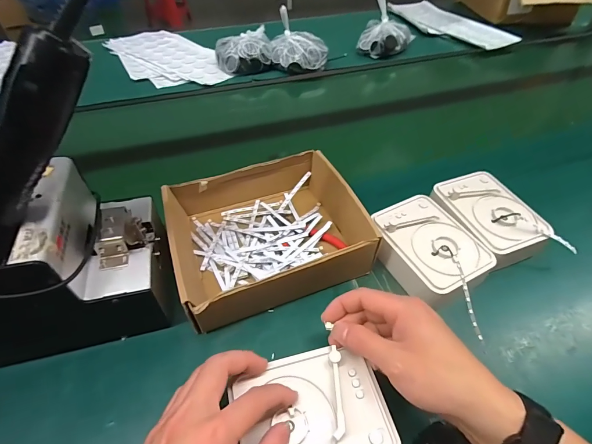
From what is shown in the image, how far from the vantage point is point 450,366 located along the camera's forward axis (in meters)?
0.24

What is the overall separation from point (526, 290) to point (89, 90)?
0.86m

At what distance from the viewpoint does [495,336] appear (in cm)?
36.7

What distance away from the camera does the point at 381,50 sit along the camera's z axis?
84.1 cm

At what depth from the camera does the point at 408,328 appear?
262 millimetres

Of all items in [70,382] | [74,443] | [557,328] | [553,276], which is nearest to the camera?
[74,443]

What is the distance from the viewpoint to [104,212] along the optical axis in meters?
0.33

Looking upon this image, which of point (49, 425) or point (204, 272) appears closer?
point (49, 425)

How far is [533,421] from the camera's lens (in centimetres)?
22.2

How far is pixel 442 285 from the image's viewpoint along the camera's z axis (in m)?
0.35

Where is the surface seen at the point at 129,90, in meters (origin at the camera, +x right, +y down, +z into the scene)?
(-0.366, -0.287, 0.727)

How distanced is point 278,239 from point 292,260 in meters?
0.04

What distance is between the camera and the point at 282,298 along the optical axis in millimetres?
376

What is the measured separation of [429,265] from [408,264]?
0.02 metres

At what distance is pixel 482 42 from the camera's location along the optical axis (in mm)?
899

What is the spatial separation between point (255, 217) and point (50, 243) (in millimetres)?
242

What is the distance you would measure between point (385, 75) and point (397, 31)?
10.6 centimetres

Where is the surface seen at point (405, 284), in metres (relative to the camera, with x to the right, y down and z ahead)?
(0.128, 0.073, 0.385)

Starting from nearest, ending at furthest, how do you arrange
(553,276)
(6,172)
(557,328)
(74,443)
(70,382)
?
1. (6,172)
2. (74,443)
3. (70,382)
4. (557,328)
5. (553,276)

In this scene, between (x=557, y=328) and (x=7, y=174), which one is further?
(x=557, y=328)

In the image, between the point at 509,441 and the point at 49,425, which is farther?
the point at 49,425

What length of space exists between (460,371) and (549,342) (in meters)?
0.19

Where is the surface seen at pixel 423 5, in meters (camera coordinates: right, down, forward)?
(0.457, -0.776, 1.189)
